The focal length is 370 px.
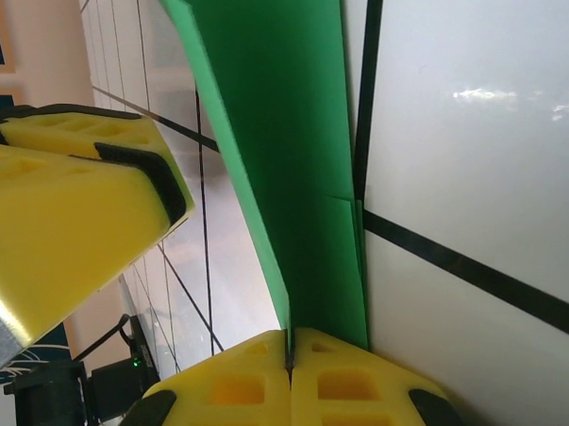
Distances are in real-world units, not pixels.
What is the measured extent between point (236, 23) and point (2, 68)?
2.078ft

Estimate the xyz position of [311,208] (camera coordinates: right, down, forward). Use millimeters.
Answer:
(6, -1, 85)

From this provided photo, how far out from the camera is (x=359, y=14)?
0.067 meters

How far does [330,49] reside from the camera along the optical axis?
72mm

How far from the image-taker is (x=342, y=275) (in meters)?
0.082

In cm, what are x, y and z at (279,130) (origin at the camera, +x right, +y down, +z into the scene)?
(-0.1, -1.9, 8.5)

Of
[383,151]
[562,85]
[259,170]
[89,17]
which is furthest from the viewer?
[89,17]

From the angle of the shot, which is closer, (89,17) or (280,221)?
(280,221)

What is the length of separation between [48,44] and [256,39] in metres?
0.621

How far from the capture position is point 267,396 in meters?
0.062

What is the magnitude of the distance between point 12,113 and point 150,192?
76mm

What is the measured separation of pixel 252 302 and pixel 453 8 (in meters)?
0.111

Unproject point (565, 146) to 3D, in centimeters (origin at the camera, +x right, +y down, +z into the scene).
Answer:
(3.3, -0.8, 4.3)

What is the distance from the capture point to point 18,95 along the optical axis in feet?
1.818

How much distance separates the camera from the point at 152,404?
60mm

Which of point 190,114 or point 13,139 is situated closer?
point 13,139

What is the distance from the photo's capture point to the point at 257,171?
0.092 m

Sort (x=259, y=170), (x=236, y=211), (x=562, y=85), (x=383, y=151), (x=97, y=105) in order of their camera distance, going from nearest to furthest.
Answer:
(x=562, y=85), (x=383, y=151), (x=259, y=170), (x=236, y=211), (x=97, y=105)

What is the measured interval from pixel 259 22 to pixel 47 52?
0.622 meters

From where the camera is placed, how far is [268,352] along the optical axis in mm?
78

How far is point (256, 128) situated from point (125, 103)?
0.266 m

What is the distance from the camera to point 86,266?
76mm

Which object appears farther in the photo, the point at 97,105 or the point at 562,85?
the point at 97,105
